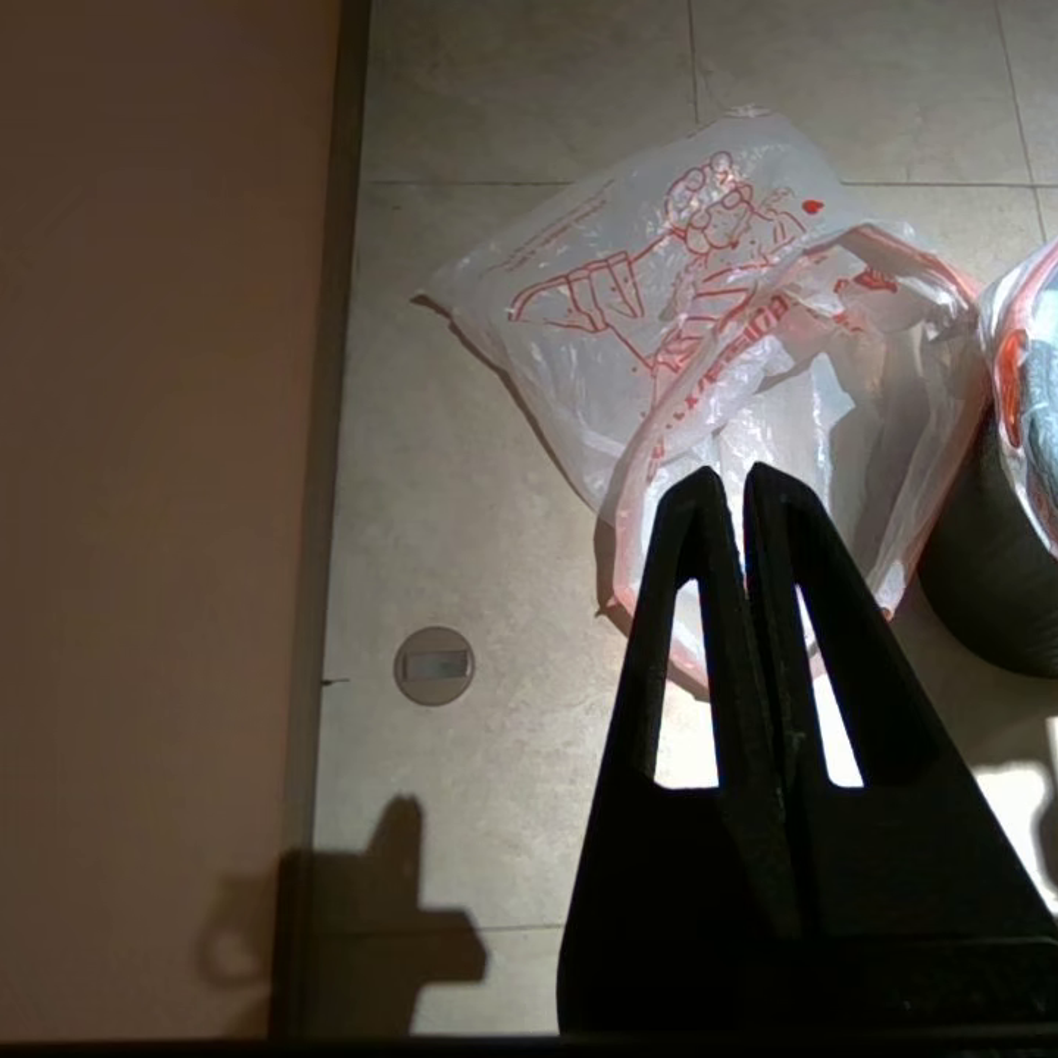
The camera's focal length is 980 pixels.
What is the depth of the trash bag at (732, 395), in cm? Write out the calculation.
Real size ≈ 32.7 cm
Edge pixels: (576, 488), (949, 268)
Size in the image = √((949 − 576)² + (488 − 268)²) = 433 px
Distance = focal length × real size / size in the image = 980 × 32.7 / 433 = 74.0 cm
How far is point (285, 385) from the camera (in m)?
0.689
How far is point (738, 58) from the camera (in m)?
1.035
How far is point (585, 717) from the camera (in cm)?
74.4
